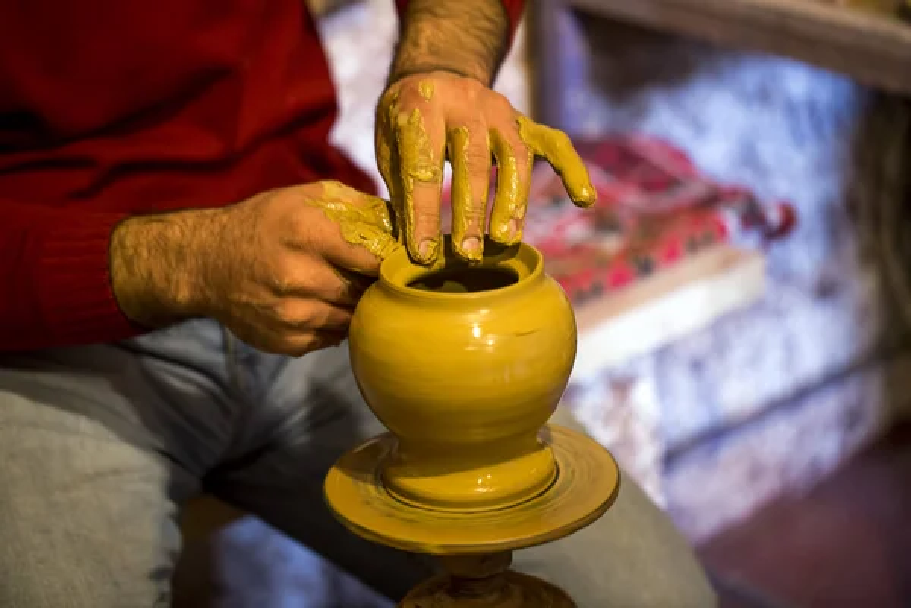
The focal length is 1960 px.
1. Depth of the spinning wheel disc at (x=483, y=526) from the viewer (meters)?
1.167 m
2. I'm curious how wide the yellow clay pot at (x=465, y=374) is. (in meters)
0.127 m
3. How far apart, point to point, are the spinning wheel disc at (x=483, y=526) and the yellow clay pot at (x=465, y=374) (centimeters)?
9.5 cm
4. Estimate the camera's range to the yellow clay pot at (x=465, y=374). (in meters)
1.144 m
